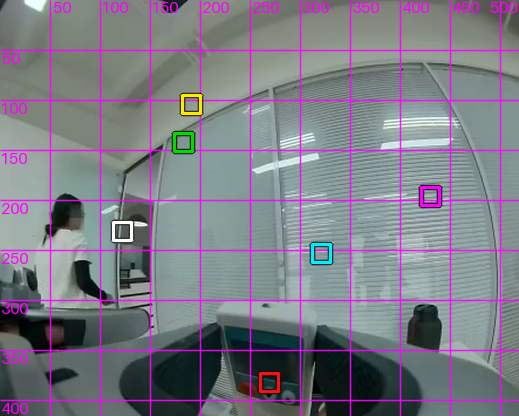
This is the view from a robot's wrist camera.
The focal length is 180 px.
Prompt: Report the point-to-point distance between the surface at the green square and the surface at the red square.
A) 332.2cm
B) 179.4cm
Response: B)

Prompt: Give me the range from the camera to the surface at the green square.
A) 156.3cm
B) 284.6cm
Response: A)

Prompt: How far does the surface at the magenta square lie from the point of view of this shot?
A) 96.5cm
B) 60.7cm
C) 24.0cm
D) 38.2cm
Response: B)

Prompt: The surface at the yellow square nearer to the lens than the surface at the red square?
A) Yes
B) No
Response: B)

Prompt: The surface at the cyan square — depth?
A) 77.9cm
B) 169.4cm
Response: A)

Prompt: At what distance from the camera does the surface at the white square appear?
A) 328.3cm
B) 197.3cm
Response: B)

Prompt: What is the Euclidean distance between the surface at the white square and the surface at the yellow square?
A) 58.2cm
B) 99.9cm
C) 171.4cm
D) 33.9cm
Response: C)

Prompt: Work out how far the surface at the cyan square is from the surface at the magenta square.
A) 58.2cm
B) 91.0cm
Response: A)

